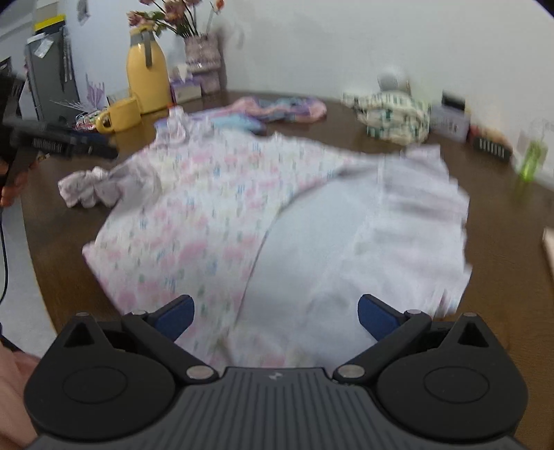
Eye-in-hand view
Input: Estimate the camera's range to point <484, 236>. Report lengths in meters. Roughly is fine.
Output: 0.23 m
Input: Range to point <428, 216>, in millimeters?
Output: 229 mm
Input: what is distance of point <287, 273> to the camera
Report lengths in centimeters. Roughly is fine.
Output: 20 cm
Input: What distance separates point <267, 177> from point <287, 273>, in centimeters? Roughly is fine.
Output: 15 cm
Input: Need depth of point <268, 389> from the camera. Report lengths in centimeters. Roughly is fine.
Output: 5 cm
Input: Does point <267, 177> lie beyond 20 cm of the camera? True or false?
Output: true
